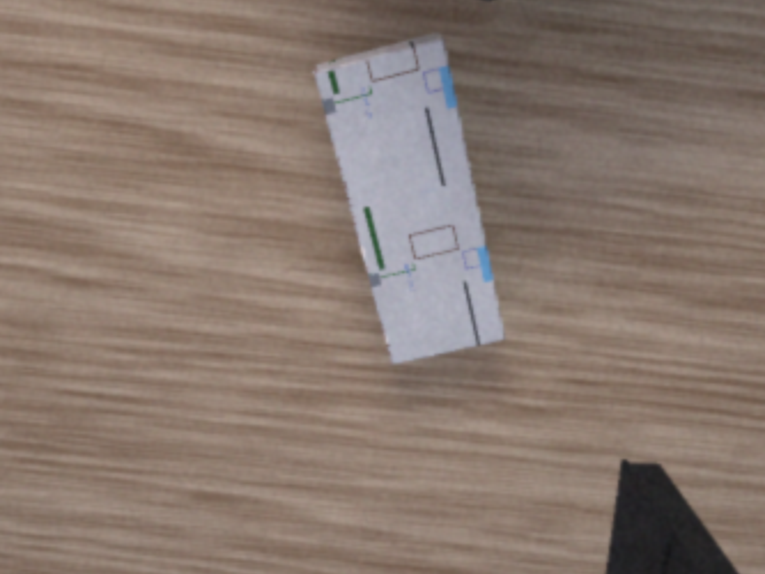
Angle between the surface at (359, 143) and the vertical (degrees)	90 deg
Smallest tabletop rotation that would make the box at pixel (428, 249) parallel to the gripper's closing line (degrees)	74 deg
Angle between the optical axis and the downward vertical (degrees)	22 deg
